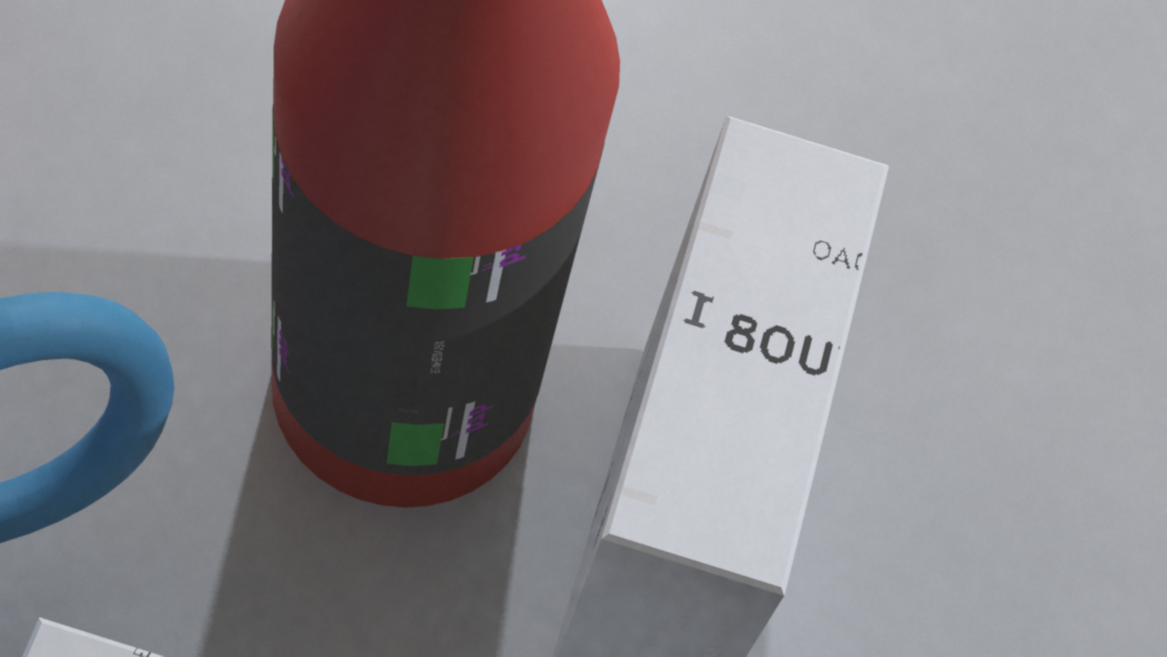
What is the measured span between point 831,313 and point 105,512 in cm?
14.2

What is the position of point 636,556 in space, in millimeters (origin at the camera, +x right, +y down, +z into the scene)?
(8, 33, 300)

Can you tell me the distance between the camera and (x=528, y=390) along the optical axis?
14.37 inches

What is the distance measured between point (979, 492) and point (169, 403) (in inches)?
6.30

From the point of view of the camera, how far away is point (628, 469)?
0.302 metres

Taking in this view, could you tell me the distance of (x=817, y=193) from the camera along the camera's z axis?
0.329m

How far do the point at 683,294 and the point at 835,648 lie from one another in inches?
3.83

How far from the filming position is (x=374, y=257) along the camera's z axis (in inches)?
12.03

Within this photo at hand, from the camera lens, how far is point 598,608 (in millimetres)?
320

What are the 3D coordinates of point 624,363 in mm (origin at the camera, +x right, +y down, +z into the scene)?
(8, 7, 405)

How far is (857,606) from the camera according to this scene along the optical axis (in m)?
0.388

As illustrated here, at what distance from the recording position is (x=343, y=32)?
10.97 inches

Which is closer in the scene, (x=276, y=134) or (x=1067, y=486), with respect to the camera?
(x=276, y=134)

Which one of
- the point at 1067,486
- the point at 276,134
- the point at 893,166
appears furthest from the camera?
the point at 893,166

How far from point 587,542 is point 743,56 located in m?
0.120

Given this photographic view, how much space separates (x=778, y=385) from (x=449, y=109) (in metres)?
0.069

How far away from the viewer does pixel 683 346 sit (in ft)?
1.027

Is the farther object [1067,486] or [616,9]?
[616,9]

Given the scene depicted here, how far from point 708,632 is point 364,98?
9.8 cm

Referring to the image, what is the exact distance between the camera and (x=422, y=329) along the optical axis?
1.058 feet

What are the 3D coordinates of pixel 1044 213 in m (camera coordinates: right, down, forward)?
(0.096, -0.024, 0.435)

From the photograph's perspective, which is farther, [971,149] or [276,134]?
[971,149]

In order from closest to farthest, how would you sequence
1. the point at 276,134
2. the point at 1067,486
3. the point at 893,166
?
the point at 276,134
the point at 1067,486
the point at 893,166
